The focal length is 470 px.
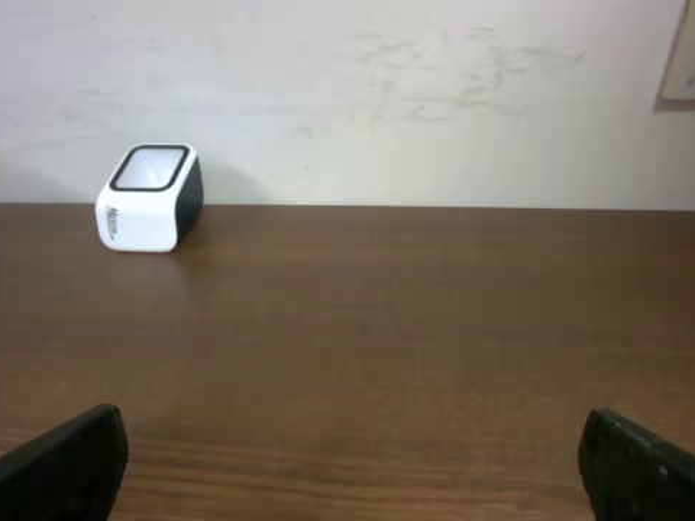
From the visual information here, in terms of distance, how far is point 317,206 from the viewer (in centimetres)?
63.4

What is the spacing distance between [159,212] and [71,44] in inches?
9.83

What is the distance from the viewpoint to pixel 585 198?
0.618m

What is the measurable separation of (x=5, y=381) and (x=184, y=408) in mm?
145

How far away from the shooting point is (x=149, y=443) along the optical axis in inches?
11.72

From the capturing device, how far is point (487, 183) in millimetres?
614

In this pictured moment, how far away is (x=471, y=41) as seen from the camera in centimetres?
53.2

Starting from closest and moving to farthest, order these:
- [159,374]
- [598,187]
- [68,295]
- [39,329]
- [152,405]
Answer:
1. [152,405]
2. [159,374]
3. [39,329]
4. [68,295]
5. [598,187]

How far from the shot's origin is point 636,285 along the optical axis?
1.489ft

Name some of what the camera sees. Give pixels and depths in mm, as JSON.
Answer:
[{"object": "scanner", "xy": [151, 196], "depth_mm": 504}]

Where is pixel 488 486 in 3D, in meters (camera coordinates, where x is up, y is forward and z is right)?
(-0.130, 0.268, 0.081)

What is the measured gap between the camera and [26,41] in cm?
55.7

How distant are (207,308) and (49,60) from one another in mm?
396

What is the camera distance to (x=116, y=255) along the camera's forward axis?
516 mm

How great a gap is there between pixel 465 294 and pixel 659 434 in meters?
0.188

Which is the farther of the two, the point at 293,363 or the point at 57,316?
the point at 57,316

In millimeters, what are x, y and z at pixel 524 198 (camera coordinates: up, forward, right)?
(82, 622, 236)

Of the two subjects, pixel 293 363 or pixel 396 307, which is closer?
pixel 293 363
